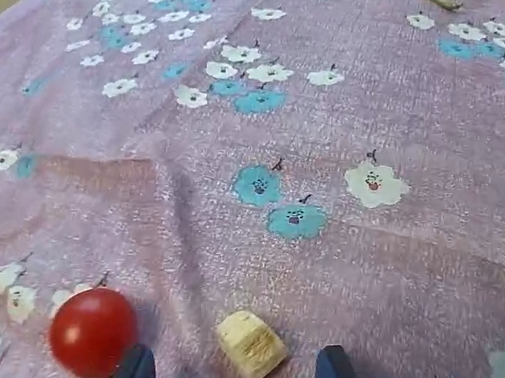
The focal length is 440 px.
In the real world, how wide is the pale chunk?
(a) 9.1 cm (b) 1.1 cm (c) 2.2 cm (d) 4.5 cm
c
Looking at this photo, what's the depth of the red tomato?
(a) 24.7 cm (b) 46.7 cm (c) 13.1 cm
c
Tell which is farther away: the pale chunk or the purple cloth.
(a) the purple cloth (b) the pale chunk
a
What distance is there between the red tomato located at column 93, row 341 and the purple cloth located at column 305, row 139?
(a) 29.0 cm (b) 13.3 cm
b
